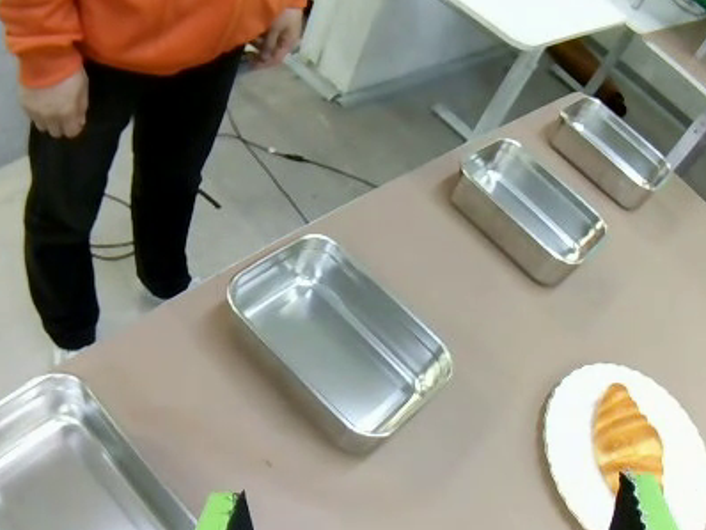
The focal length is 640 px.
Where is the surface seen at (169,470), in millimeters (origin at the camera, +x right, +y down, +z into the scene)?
(-144, 157, 468)

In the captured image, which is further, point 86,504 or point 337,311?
point 337,311

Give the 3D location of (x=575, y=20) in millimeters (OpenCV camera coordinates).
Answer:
(494, -565, 1332)

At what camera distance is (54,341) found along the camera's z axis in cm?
137.0

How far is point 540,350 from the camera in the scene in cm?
66.7

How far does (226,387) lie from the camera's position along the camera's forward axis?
529 mm

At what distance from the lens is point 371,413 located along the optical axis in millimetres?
556

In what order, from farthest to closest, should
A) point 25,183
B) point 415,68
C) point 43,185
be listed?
point 415,68
point 25,183
point 43,185

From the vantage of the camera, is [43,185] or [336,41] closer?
[43,185]

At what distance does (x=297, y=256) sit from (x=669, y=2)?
191.2 centimetres

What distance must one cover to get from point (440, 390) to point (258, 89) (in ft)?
5.994

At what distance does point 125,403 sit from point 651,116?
316.1 cm

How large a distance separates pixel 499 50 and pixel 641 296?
2378mm

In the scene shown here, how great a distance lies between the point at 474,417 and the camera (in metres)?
0.589

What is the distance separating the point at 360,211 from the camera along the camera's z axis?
0.715m

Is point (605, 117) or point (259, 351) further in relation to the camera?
point (605, 117)

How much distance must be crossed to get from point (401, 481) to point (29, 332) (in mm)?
1226

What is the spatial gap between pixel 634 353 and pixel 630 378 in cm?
5.6

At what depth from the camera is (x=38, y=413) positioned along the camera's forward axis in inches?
17.14

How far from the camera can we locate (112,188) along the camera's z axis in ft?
5.688

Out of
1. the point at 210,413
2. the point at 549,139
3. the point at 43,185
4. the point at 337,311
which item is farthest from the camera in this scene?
the point at 43,185

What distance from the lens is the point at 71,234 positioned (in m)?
1.112

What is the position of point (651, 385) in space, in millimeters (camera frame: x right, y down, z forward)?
(340, 132, 668)
